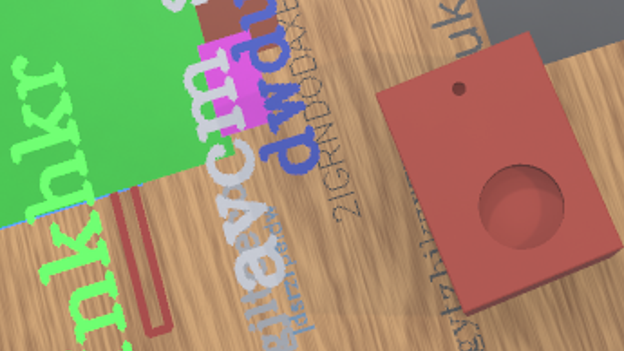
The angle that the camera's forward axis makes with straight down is 12 deg.
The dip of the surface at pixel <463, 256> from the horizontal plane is 0 deg.
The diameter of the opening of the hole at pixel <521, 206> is 2.7 centimeters.
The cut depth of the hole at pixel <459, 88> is 0.3 centimeters.
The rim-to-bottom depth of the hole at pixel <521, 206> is 0.5 centimeters.
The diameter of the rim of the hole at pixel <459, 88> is 0.5 centimeters.
